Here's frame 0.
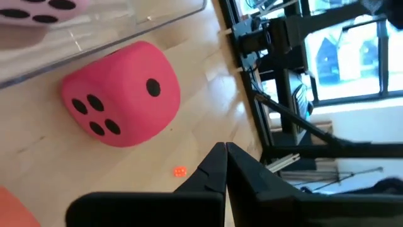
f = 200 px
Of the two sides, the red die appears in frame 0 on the left.
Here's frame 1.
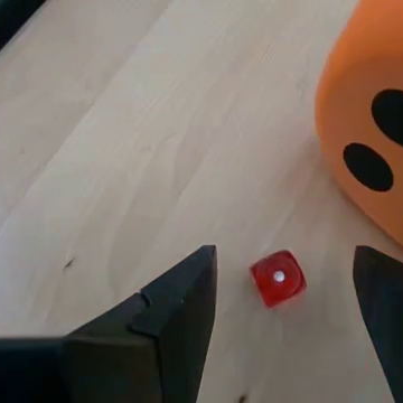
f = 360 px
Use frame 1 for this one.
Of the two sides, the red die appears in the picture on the right.
